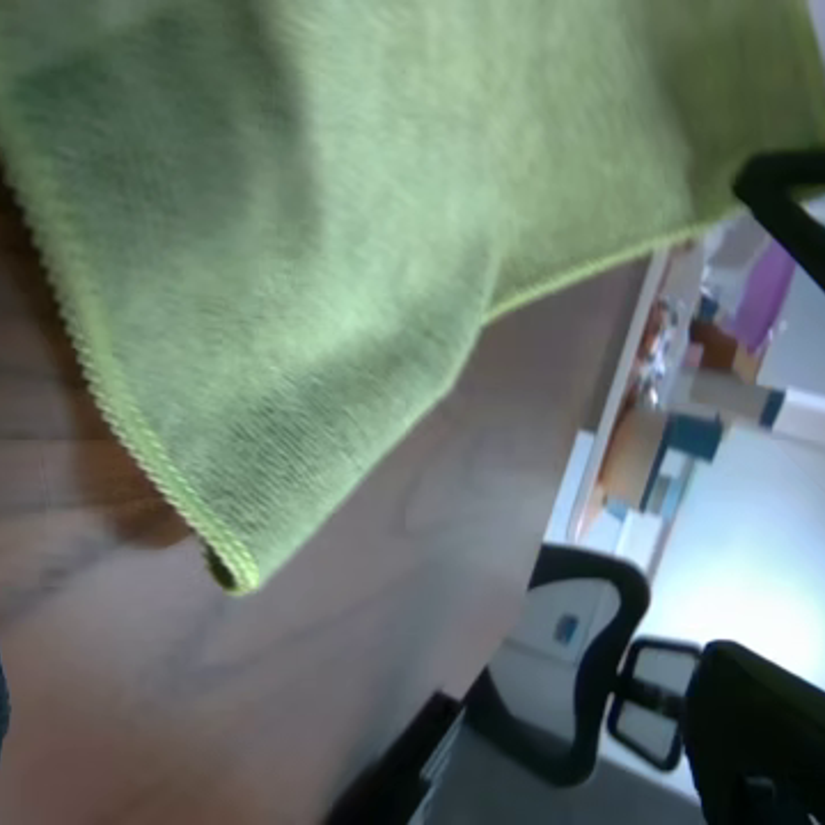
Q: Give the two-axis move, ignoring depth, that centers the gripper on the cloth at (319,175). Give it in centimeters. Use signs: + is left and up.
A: 0.3, 4.8
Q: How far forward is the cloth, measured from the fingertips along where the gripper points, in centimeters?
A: 9.6
